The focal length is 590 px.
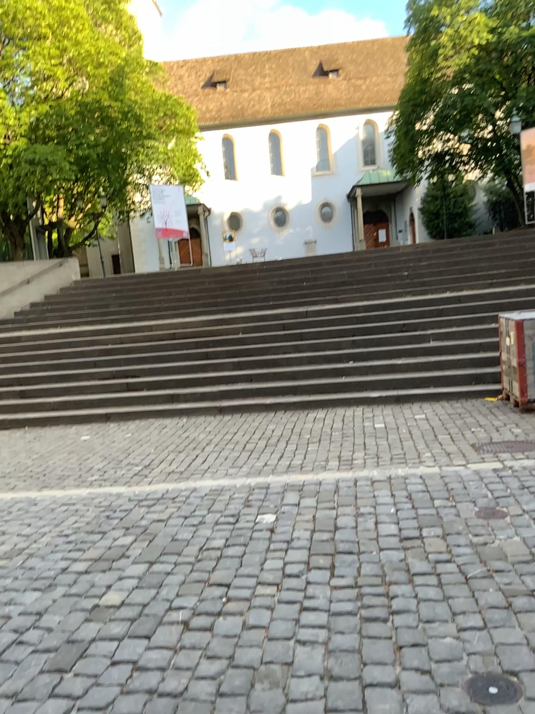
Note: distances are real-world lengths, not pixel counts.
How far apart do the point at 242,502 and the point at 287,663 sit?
2183mm

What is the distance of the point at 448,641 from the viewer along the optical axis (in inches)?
89.4

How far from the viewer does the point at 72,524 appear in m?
4.20

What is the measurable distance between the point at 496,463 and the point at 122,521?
2880 millimetres

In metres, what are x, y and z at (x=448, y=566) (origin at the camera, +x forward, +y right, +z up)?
(2.97, 0.92, -1.09)

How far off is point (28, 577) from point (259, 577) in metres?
1.33

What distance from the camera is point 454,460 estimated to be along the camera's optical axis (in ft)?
15.9

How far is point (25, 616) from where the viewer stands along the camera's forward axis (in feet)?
9.27

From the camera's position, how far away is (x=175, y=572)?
3.19 meters

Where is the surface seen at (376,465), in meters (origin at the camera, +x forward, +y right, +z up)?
(4.91, 0.91, -0.97)

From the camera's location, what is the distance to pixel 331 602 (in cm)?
269

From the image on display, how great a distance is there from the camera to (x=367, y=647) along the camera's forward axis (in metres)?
2.29

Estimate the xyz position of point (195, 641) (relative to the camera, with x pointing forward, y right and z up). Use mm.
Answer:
(2445, -294, -1206)

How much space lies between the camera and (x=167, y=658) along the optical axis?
2.35 meters

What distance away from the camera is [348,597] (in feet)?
8.95
